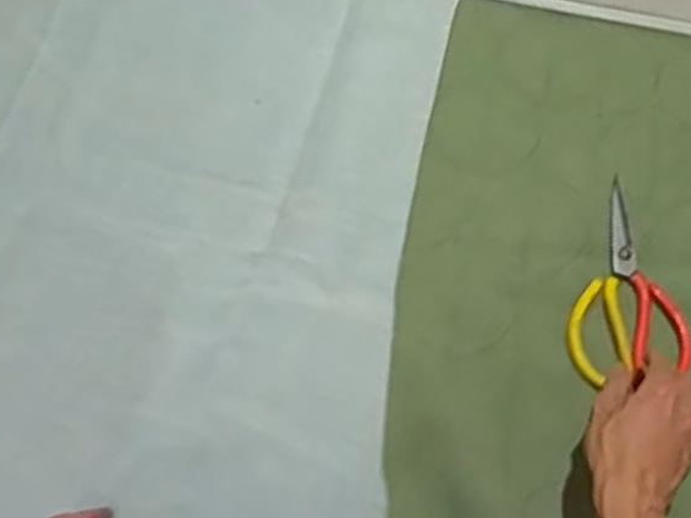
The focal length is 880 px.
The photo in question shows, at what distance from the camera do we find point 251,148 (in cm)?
88.2

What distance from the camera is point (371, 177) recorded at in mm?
861

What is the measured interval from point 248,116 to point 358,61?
13.1 centimetres

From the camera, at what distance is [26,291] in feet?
2.72

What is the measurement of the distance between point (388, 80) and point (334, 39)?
77mm

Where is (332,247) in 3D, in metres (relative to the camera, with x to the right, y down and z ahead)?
(-0.012, -0.012, 0.836)

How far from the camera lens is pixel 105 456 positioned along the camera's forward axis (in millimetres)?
777

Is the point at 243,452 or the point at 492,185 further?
the point at 492,185

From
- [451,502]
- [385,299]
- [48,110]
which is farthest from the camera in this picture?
[48,110]

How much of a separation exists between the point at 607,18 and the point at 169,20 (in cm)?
48.0

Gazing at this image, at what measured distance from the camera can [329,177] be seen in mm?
863

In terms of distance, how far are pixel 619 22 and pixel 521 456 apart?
1.609 ft

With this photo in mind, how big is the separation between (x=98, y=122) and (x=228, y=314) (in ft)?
0.83

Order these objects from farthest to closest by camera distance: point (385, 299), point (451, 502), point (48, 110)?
1. point (48, 110)
2. point (385, 299)
3. point (451, 502)

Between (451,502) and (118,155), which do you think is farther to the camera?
(118,155)

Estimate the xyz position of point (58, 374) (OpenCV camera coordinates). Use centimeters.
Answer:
(-25.4, 10.1, 80.4)

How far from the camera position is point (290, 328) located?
0.81 meters

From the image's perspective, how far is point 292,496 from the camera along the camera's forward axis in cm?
75.4

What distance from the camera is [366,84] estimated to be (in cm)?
90.3

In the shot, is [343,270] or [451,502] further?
[343,270]

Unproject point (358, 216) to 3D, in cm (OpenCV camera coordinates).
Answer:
(1.4, -4.1, 84.5)

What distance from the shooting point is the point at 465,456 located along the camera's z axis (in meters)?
0.75

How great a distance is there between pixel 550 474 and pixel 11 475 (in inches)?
17.90
